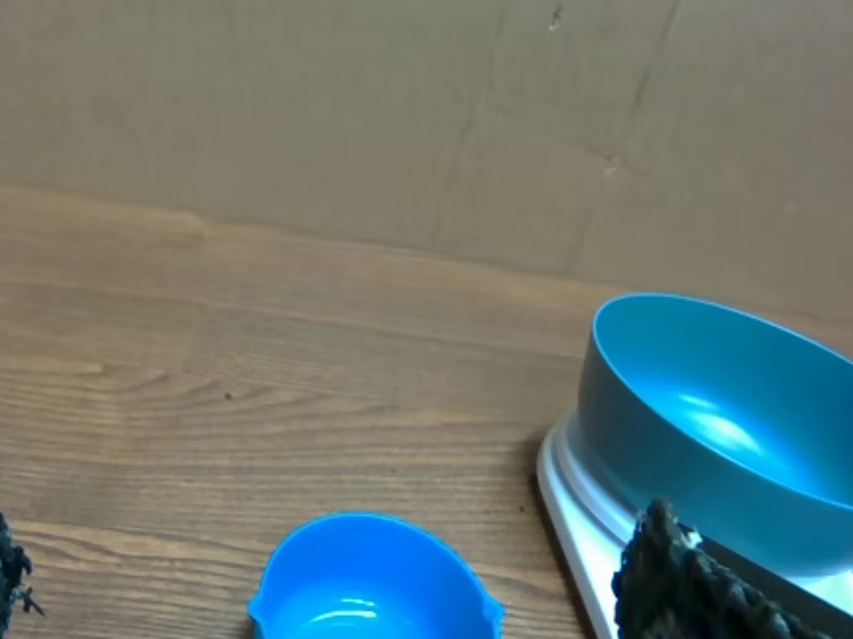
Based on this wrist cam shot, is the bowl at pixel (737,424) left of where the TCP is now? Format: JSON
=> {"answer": false}
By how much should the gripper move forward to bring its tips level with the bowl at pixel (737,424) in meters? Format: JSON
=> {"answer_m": 0.238}
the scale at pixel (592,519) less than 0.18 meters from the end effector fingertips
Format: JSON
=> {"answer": false}
